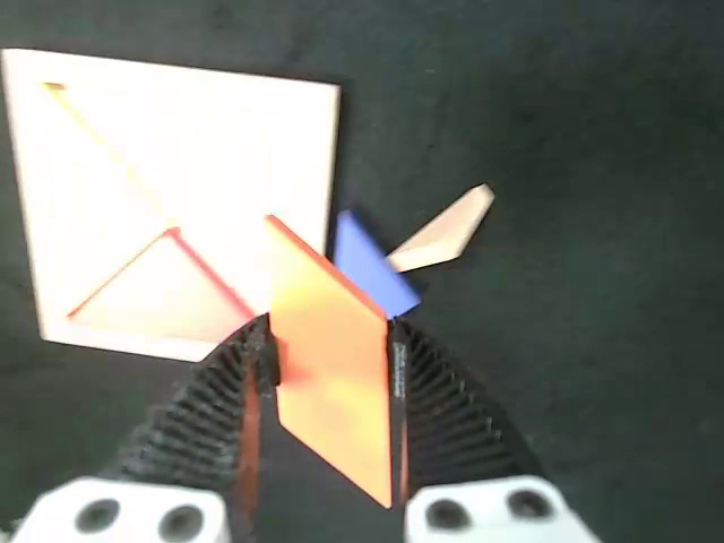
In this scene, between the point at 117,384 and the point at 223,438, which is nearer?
the point at 223,438

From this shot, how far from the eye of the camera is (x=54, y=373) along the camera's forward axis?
0.242 meters

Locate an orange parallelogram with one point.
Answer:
(334, 386)

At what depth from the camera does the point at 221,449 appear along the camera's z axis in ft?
0.283

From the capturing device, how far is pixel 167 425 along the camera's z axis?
3.56 inches

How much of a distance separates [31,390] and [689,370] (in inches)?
11.77

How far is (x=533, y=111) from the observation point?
0.187m

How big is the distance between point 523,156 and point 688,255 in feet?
0.255

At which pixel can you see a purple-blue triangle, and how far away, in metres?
[368, 266], 0.207 metres

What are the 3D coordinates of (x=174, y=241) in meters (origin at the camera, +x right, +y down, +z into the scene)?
(-0.073, -0.008, 0.209)

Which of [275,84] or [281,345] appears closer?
[281,345]

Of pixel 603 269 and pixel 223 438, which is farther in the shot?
pixel 603 269

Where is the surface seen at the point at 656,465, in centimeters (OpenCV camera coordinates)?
(14.0, 9.4, 23.9)

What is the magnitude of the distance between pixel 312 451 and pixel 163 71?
0.180 metres

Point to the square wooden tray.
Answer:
(322,113)

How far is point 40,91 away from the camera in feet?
0.631

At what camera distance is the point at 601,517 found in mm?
252

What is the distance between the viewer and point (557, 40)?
0.178 m

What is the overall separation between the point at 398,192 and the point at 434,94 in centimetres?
3.9

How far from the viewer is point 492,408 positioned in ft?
0.316
